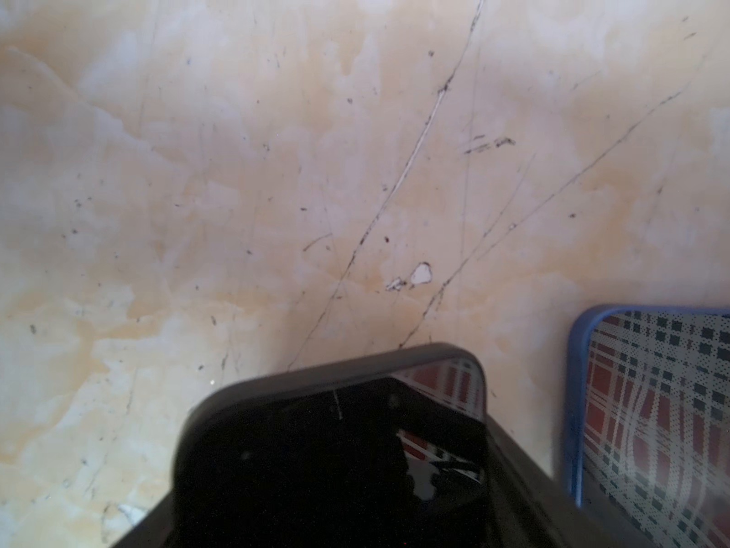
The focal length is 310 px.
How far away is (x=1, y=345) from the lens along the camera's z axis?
10.2 centimetres

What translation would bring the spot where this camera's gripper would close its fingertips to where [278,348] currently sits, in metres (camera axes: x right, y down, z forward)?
(-0.026, -0.026, 0.005)

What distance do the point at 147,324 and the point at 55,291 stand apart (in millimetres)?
33

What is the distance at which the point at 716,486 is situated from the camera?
9.2 cm

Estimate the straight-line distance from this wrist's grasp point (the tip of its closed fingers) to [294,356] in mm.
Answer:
32

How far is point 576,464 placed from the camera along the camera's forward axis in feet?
0.308

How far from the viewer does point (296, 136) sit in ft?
0.327

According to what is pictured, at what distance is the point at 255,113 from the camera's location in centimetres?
10.0

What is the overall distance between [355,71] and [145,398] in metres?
0.122

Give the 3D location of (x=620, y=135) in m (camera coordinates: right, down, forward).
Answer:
(0.082, -0.042, 0.099)

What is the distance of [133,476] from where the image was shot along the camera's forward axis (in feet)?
0.334

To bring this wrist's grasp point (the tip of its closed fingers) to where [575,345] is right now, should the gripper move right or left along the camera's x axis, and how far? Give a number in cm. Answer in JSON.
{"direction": "right", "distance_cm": 6.6}

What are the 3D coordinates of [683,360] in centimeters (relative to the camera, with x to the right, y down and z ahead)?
(9.3, 2.3, 9.1)

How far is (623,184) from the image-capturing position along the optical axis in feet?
0.324

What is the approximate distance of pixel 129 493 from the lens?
10.2cm

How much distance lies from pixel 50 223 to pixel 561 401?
6.98 inches

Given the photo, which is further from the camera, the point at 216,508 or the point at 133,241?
the point at 133,241

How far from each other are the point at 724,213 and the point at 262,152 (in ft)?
0.490

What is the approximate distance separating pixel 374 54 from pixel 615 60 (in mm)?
77

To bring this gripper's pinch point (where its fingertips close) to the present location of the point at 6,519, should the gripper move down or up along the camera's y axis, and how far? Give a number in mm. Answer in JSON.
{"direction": "down", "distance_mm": 28}

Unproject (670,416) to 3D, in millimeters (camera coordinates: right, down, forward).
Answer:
(89, 39, 92)

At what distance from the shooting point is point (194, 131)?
10.0 cm

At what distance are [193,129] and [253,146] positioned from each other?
0.021 m

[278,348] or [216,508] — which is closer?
[216,508]
